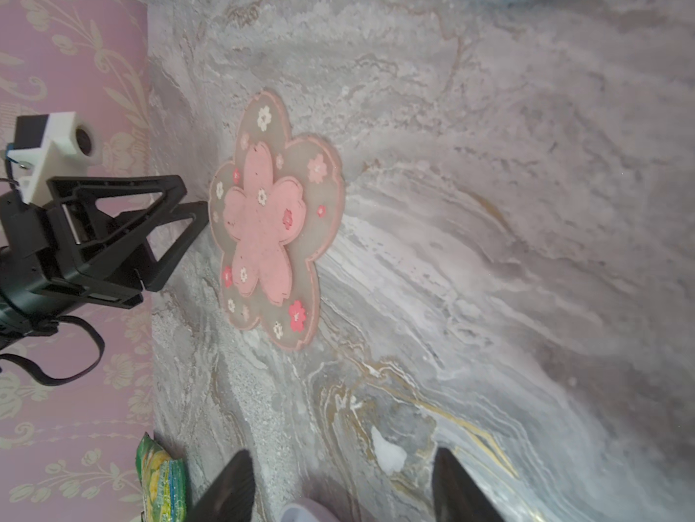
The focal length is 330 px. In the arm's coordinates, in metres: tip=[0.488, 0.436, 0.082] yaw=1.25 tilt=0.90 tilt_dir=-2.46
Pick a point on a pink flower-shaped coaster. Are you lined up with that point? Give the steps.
Pink flower-shaped coaster: pixel (269, 222)
Going straight down, the gripper lands at: (441, 407)
Gap right in the picture: about -0.121 m
Gap up in the picture: about 0.081 m
Picture right, in the arm's axes = (cos(yaw), sin(yaw)) = (cos(1.25), sin(1.25)) = (0.315, 0.949)
Picture up, in the arm's axes = (-sin(yaw), cos(yaw)) = (-0.949, 0.315)
Move = gap right * picture right + gap up * picture up = -0.121 * (0.315, 0.949) + 0.081 * (-0.949, 0.315) = (-0.115, -0.089) m
New position = tip + move = (0.488, 0.436) + (-0.115, -0.089) = (0.373, 0.347) m
Length of the move = sqrt((-0.115)^2 + (-0.089)^2) = 0.145 m
Lined up (within 0.02 m)? 0.145 >= 0.02, so no
